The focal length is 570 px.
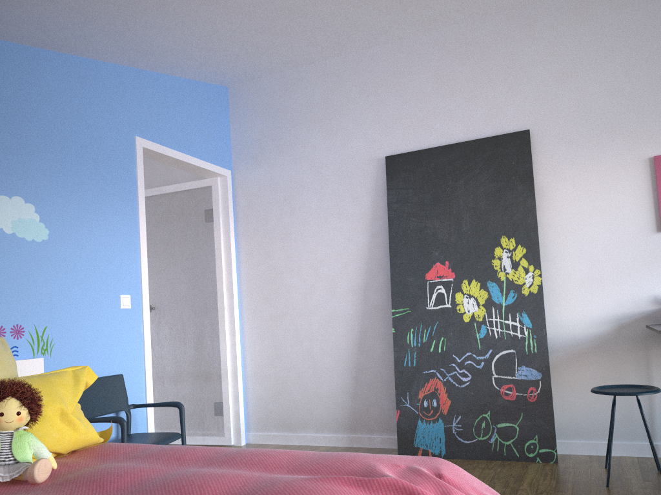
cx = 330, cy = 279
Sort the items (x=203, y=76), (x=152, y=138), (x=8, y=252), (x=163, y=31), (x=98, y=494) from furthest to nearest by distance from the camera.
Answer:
(x=203, y=76) > (x=152, y=138) > (x=163, y=31) > (x=8, y=252) > (x=98, y=494)

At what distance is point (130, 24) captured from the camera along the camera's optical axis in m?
2.87

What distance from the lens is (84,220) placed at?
125 inches

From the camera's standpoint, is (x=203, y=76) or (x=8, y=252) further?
(x=203, y=76)

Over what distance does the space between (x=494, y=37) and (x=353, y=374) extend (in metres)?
2.45

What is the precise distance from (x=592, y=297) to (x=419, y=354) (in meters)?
1.10

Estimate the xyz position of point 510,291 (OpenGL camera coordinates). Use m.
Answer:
(1.10, -0.07, -3.50)

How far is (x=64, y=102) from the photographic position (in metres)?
3.11

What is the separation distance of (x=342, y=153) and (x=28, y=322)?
2360 mm

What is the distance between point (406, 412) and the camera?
3670mm

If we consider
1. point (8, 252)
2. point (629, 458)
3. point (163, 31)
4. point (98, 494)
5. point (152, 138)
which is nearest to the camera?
point (98, 494)

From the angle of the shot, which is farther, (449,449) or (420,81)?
(420,81)

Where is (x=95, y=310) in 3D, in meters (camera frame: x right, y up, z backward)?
(-1.31, -0.17, -3.17)

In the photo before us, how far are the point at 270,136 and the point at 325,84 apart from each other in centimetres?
57

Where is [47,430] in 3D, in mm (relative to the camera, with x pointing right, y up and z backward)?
(-987, -528, -1992)

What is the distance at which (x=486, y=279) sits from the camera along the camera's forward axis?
11.7 ft

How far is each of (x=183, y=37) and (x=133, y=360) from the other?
6.18 feet

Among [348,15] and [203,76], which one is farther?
[203,76]

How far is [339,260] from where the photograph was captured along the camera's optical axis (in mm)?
4130

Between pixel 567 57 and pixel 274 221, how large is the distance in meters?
2.27

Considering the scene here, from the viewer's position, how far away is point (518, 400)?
339 cm

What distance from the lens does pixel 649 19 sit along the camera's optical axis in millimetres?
3358

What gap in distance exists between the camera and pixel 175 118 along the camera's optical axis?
3967mm
